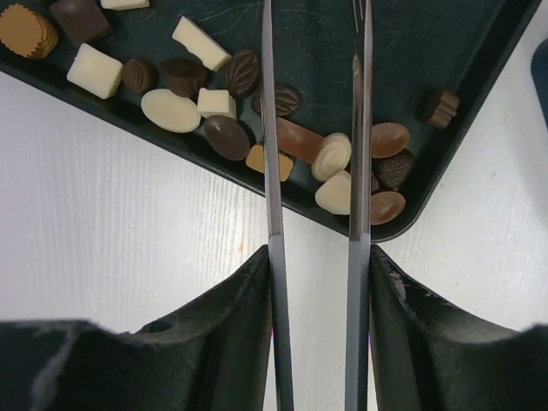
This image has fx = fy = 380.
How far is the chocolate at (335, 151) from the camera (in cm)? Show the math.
Physical size ≈ 3.8 cm
Opposite edges: (322, 181), (344, 133)
Size in the image = √((344 - 322)² + (181 - 133)²) = 53 px
Distance from the camera = focal length · physical size / size in the image = 380 · 3.8 / 53 = 27.2 cm
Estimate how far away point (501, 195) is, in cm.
30.4
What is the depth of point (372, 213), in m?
0.280
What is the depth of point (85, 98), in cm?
24.7
